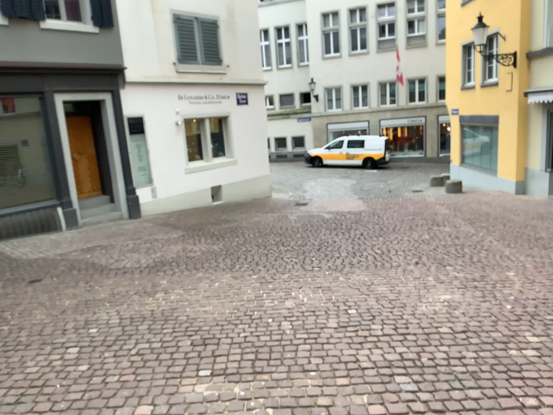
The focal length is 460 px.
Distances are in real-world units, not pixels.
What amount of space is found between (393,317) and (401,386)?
1221 millimetres

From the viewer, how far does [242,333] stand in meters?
3.81

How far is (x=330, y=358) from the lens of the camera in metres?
3.27

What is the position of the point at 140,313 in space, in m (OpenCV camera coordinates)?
(-1.27, 1.03, 4.43)

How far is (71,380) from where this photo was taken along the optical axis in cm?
307

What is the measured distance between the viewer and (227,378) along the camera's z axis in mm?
3025

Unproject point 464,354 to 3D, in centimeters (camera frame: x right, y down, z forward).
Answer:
(138, 105, 328)

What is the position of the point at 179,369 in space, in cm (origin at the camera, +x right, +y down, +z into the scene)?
(-64, 113, 318)

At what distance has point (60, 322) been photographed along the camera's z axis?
14.1 feet

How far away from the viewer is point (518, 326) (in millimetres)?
3756

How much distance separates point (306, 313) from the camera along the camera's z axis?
422cm

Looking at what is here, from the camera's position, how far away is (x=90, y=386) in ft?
9.78

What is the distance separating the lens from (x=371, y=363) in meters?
3.18

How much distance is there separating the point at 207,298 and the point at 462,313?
2515mm
